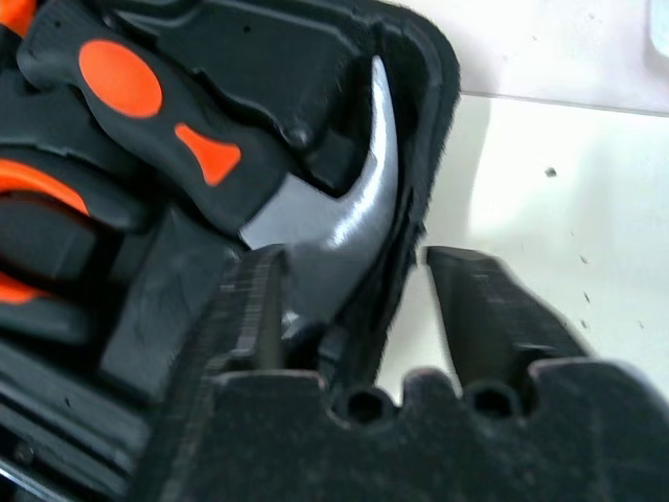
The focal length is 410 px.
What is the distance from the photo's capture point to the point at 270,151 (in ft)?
0.41

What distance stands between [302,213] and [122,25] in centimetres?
9.4

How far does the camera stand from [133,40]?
140 mm

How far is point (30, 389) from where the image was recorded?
112mm

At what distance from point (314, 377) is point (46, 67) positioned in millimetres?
136

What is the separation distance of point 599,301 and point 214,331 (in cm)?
12.3

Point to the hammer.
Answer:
(323, 224)

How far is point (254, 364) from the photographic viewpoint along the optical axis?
0.07 meters

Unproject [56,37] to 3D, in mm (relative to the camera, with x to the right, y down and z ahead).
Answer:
(-87, -67, 129)

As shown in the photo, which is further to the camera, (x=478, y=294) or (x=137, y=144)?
(x=137, y=144)

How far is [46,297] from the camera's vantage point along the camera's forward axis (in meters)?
0.12

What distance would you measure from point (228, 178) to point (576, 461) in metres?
0.10

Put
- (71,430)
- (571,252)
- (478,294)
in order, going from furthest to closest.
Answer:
(571,252) → (71,430) → (478,294)

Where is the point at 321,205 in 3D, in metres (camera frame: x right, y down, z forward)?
(-0.003, -0.013, 0.121)

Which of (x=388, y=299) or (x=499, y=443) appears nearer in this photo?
(x=499, y=443)

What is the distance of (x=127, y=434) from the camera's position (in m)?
0.11

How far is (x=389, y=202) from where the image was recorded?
0.11 m

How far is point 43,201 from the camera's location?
0.13 meters
